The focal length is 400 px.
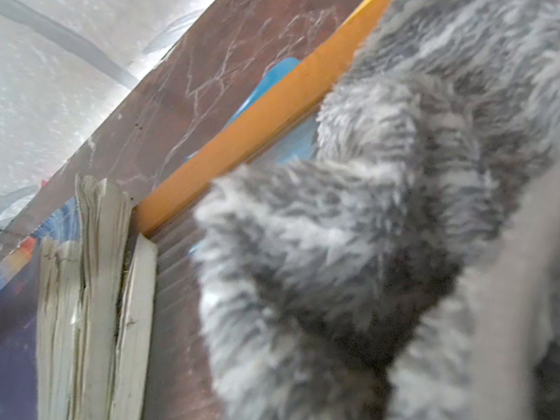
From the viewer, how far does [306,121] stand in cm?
18.5

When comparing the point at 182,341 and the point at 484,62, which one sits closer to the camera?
the point at 484,62

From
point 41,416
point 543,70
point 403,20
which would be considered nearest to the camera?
point 543,70

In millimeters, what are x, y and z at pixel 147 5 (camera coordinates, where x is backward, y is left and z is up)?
(-410, 116, 175)

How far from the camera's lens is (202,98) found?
0.310m

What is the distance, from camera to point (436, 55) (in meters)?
0.110

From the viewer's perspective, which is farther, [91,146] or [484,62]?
[91,146]

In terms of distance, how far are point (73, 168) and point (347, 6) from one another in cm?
38.5

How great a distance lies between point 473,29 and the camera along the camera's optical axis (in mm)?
104

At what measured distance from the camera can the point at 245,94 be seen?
26.4 centimetres

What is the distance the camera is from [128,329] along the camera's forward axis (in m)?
0.224

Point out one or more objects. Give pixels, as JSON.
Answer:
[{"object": "cloth", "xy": [427, 226]}]

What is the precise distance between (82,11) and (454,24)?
1.320 ft

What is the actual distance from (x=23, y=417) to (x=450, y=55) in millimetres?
225

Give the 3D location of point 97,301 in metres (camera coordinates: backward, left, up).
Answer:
(-0.221, 0.085, -0.042)

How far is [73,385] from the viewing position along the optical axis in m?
0.204

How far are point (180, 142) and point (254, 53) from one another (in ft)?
0.269

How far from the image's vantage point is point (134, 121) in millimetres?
408
